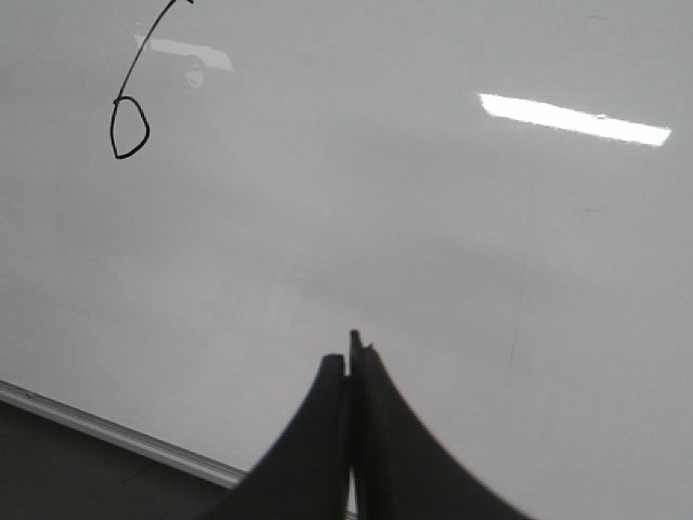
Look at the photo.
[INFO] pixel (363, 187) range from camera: 33.4 cm
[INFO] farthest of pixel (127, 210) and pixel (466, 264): pixel (127, 210)
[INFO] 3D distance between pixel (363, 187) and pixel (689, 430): 23.5 cm
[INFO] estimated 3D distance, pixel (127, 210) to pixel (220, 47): 13.5 cm
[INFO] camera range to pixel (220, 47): 34.4 cm
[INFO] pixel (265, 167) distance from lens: 35.0 cm
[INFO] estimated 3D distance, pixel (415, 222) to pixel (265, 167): 10.4 cm
